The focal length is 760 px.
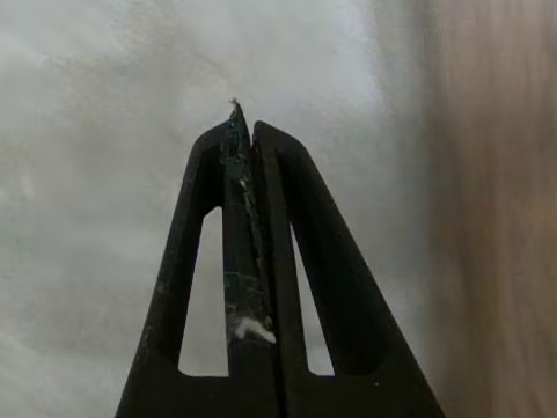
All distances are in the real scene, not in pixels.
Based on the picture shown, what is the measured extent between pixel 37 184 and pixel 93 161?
0.021 m

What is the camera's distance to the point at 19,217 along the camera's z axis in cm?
25.5

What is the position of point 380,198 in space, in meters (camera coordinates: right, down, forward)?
(0.035, -0.004, 0.271)

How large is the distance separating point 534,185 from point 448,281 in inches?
1.79

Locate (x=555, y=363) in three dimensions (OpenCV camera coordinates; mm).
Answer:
(104, 58, 304)

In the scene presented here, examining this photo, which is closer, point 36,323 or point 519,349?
point 36,323

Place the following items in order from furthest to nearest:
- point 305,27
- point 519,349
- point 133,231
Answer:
point 519,349 > point 133,231 > point 305,27

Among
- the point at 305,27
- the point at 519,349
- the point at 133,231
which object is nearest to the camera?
the point at 305,27

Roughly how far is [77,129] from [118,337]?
8.0cm

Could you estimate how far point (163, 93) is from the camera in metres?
0.242

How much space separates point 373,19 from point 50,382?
175 millimetres

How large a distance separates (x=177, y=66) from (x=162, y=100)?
1.2 cm

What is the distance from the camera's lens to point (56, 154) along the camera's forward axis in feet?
0.811

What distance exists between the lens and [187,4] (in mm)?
232

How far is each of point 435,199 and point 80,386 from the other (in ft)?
0.484

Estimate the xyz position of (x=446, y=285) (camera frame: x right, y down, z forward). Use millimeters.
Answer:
(61, 28, 287)

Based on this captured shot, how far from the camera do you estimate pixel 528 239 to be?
0.283 m

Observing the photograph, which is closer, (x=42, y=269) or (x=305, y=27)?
(x=305, y=27)

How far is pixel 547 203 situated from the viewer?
0.913ft

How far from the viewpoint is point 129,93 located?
241 millimetres

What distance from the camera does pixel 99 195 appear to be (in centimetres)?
25.3

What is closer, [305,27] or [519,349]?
[305,27]

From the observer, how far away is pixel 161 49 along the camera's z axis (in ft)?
0.776
